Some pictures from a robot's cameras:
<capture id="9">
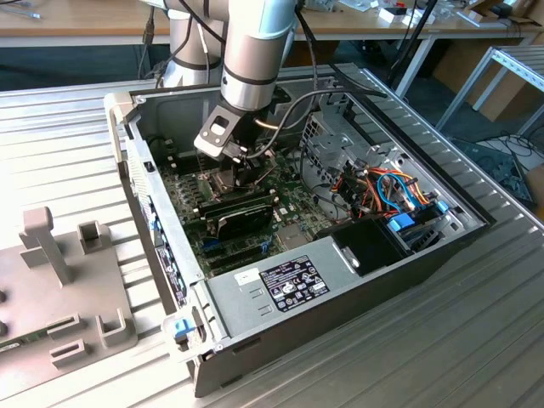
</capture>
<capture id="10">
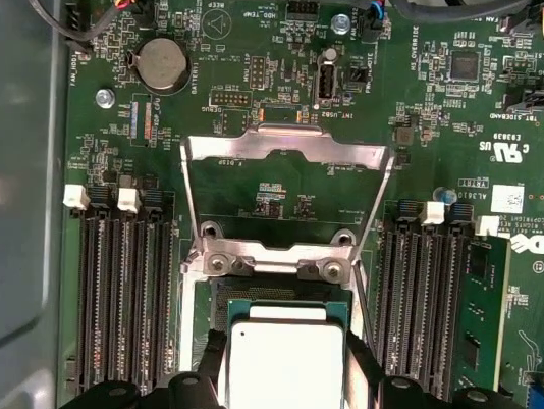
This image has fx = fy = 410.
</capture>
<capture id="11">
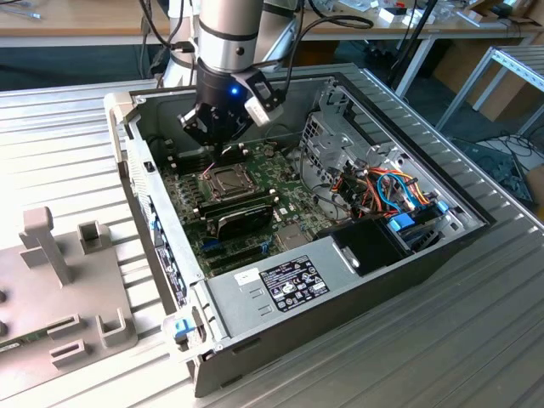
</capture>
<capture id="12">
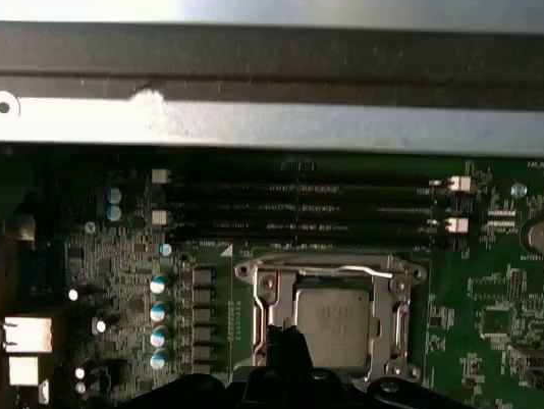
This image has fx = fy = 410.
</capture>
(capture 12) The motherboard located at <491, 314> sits 223 mm from the camera.
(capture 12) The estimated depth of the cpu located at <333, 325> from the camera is 213 mm.
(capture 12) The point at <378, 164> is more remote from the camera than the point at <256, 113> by 151 mm.
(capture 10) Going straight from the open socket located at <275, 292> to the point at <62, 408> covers 85 mm.
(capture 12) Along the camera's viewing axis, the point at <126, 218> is 216 mm out.
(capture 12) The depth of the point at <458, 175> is 217 mm.
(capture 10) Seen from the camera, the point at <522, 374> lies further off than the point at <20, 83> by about 33 mm.
